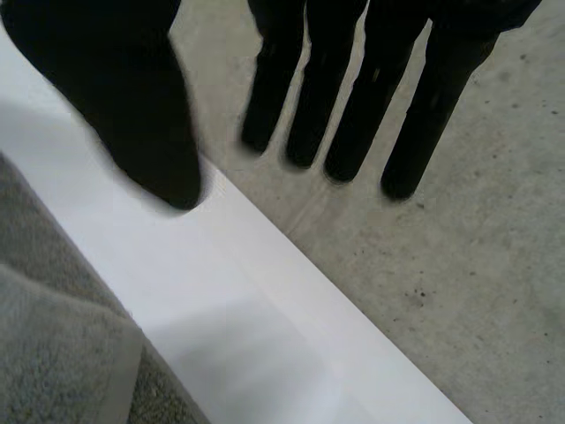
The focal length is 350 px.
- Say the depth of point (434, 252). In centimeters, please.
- Around 45.8 centimeters.
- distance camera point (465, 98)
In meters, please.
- Around 0.447 meters.
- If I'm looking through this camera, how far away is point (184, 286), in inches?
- Around 12.2 inches.
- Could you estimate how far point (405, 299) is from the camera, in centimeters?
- Around 47.4 centimeters.
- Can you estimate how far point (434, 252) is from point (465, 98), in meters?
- Around 0.204 meters.
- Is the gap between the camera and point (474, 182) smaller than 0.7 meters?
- Yes.
